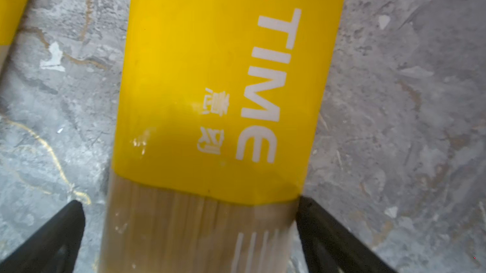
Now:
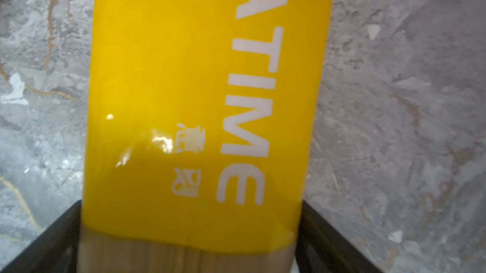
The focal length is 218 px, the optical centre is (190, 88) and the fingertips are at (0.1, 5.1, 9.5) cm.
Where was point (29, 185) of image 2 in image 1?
[61, 143]
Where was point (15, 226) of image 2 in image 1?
[47, 180]
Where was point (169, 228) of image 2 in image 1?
[191, 180]
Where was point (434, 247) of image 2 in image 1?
[426, 223]
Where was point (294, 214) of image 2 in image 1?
[300, 175]
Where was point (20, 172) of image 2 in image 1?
[54, 132]
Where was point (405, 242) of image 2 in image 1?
[400, 218]
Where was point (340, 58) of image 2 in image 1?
[350, 45]
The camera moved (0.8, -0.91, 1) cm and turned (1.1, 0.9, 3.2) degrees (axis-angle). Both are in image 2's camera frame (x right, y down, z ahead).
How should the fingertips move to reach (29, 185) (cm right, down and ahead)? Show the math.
Same point in image 1: (61, 143)
Lens distortion: small
With the camera's turn undone = (61, 143) rotated by (-1.1, -0.9, -3.2) degrees = (59, 155)
Shift in x = 59 − 29 = 30 px
Pixels from centre = 59 − 190 = -131 px
Depth = (focal length × move right − pixels from centre × move ahead) ÷ shift = (218 × 0.8 − (-131) × 1) ÷ 30 = (174.4 − (-131)) ÷ 30 = 305.4 ÷ 30 = 10.2 cm
Right of the camera ≈ -7.5 cm
Down from the camera ≈ 4.2 cm
Offset = (right, down, depth) − fingertips = (-7.5, 4.2, 10.2) − (0.1, 5.1, 9.5) = (-7.6, -0.9, 0.7) cm
Would the fingertips close on that exact spot? no
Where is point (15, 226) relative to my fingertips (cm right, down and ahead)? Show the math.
Same point in image 1: (47, 180)
Lens distortion: small
With the camera's turn undone = (47, 180) rotated by (-1.1, -0.9, -3.2) degrees = (46, 194)
Shift in y = 194 − 226 = -32 px
Pixels from centre = 194 − 88 = 106 px
Depth = (focal length × move down − pixels from centre × move ahead) ÷ shift = (218 × (-0.91) − 106 × 1) ÷ (-32) = (-198.38 − 106) ÷ (-32) = -304.38 ÷ (-32) = 9.5 cm
Right of the camera ≈ -7.6 cm
Down from the camera ≈ 5.6 cm
Offset = (right, down, depth) − fingertips = (-7.6, 5.6, 9.5) − (0.1, 5.1, 9.5) = (-7.7, 0.5, 0.0) cm
Would the fingertips close on that exact spot? no
